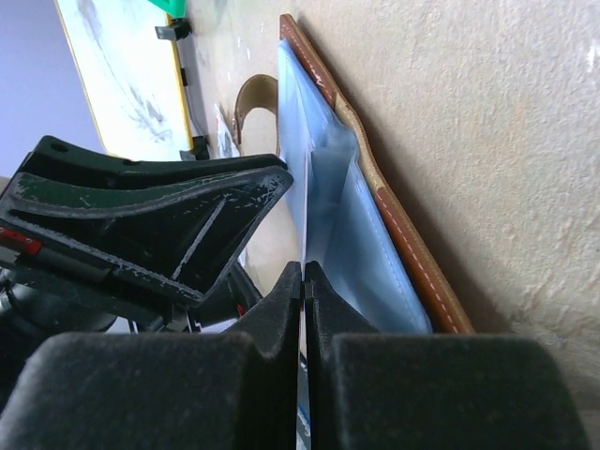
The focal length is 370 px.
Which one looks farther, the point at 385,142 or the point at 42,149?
the point at 42,149

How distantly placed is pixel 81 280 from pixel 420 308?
0.484ft

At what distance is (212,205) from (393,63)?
104mm

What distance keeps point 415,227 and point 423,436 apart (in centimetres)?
9.4

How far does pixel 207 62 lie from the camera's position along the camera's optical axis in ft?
1.23

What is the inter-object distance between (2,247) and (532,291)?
0.18 meters

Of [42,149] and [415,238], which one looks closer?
[415,238]

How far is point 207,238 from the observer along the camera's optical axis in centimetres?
18.1

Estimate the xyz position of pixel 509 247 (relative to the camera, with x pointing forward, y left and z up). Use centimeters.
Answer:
(8.5, -4.7, -0.4)

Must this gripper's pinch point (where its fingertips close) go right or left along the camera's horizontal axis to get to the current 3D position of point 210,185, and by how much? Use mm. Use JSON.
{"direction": "left", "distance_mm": 43}

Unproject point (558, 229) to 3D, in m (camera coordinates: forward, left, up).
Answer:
(0.073, -0.051, 0.000)

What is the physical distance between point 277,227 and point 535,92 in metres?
0.22

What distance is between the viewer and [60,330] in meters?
0.18

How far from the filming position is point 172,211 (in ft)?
0.55

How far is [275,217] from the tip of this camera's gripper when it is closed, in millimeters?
129

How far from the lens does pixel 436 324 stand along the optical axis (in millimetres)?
99

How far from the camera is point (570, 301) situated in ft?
0.24

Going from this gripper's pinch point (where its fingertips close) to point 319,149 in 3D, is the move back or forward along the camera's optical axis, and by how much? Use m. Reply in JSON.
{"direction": "back", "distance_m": 0.020}

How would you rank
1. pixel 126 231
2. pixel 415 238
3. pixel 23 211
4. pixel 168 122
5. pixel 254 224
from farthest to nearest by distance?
pixel 168 122, pixel 254 224, pixel 126 231, pixel 23 211, pixel 415 238

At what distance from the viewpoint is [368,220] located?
0.12 metres

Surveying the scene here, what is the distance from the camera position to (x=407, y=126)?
10.9cm

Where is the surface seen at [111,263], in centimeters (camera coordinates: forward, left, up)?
(16.3, 8.7, -1.5)

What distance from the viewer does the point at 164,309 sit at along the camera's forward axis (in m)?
0.18

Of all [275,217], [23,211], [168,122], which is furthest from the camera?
[168,122]

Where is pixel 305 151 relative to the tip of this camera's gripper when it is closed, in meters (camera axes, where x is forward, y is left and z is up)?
(-0.001, -0.001, 0.047)

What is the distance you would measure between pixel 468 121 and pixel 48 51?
29.43 inches
